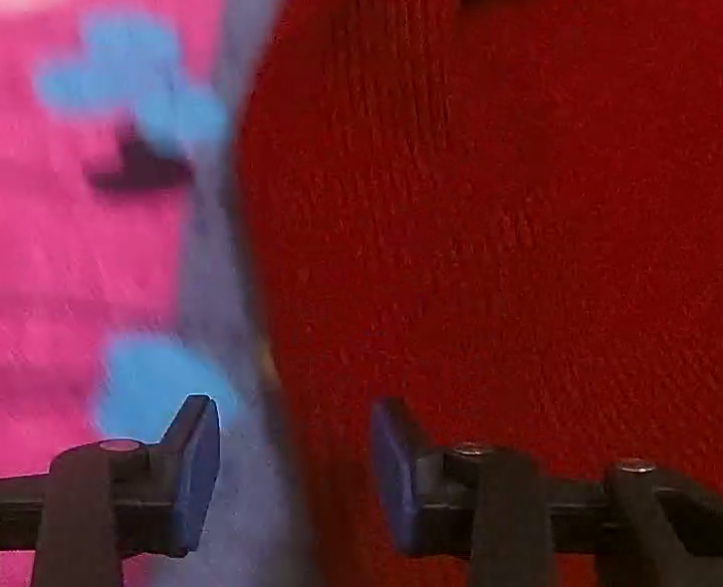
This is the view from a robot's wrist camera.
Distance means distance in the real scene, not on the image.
how far away is point (542, 138) from point (227, 372)
Answer: Somewhere around 0.146m.
Figure out whether point (542, 138) or point (320, 376) is nearer the camera.
Answer: Point (320, 376), it seems.
Depth reading at point (476, 122)?
Answer: About 0.263m from the camera.
Between point (227, 372) and point (524, 197), which is nearer the lens?
Answer: It looks like point (227, 372) is nearer.
